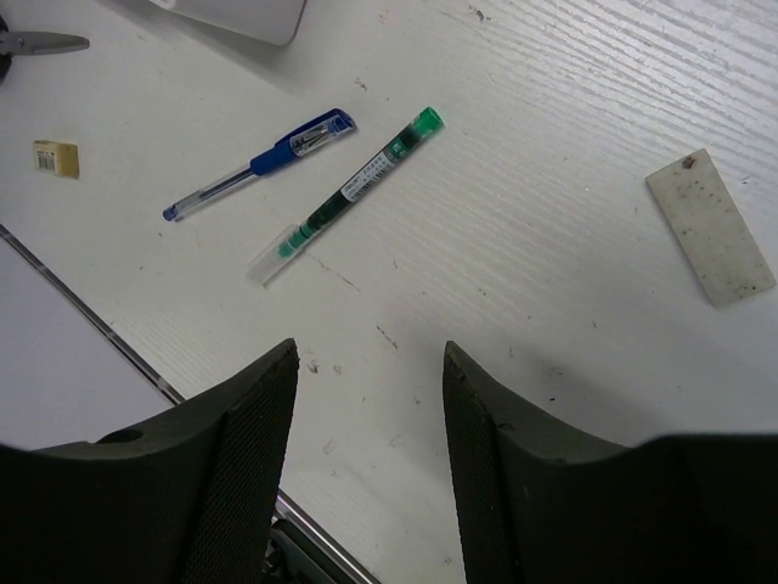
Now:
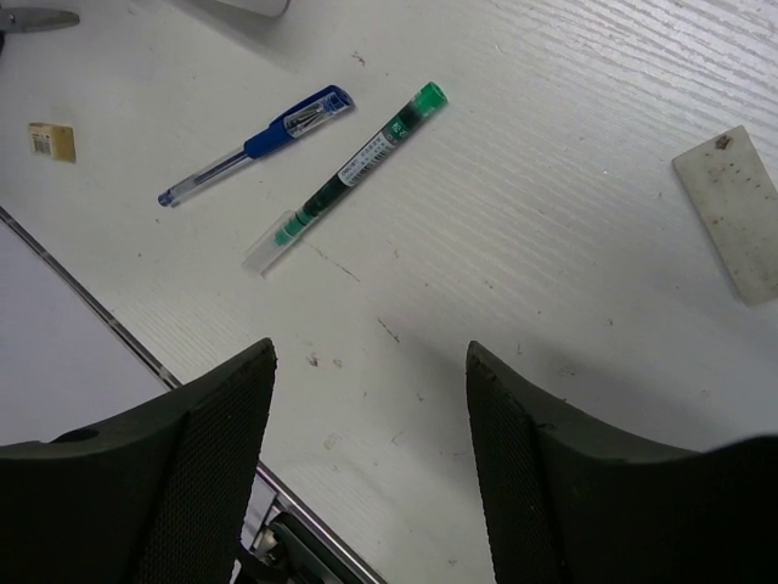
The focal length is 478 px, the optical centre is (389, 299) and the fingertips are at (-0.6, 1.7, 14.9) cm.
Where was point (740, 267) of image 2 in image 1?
[707, 272]
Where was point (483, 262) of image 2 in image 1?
[476, 271]
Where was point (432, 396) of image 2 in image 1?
[428, 398]
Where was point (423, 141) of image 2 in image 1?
[421, 160]
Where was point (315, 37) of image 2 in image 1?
[320, 64]
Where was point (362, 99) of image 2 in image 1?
[364, 121]
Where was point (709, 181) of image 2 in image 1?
[678, 197]
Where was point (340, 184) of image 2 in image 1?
[343, 199]
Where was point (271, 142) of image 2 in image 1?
[277, 161]
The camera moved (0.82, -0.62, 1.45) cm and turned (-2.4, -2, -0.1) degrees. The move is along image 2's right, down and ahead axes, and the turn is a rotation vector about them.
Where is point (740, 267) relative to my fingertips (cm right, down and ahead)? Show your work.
Same point in image 1: (707, 272)
Lens distortion: small
Without the rotation = (707, 272) rotated by (2.4, 2, 0.1) degrees = (733, 252)
Disparity in y = 252 − 267 = -15 px
Pixels from centre = 252 − 299 = -47 px
Depth = (focal length × move down − pixels from centre × move ahead) / disparity = (478 × (-0.62) − (-47) × 1.45) / (-15) = (-296.36 − (-68.15)) / (-15) = -228.21 / (-15) = 15.2 cm
Right of the camera ≈ 11.4 cm
Down from the camera ≈ -1.0 cm
Offset = (right, down, depth) − fingertips = (11.4, -1.0, 15.2) − (-0.6, 1.7, 14.9) = (12.0, -2.7, 0.3) cm
Between the fingers? no
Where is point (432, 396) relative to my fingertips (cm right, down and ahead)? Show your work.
Same point in image 1: (428, 398)
Lens distortion: small
Without the rotation = (428, 398) rotated by (2.4, 2, 0.1) degrees = (444, 378)
Disparity in y = 378 − 396 = -18 px
Pixels from centre = 378 − 299 = 79 px
Depth = (focal length × move down − pixels from centre × move ahead) / disparity = (478 × (-0.62) − 79 × 1.45) / (-18) = (-296.36 − 114.55) / (-18) = -410.91 / (-18) = 22.8 cm
Right of the camera = (x − centre x) × depth / focal length = (432 − 389) × 22.8 / 478 = 2.1 cm
Down from the camera = (y − centre y) × depth / focal length = (396 − 299) × 22.8 / 478 = 4.6 cm
Offset = (right, down, depth) − fingertips = (2.1, 4.6, 22.8) − (-0.6, 1.7, 14.9) = (2.7, 2.9, 7.9) cm
Between the fingers? no
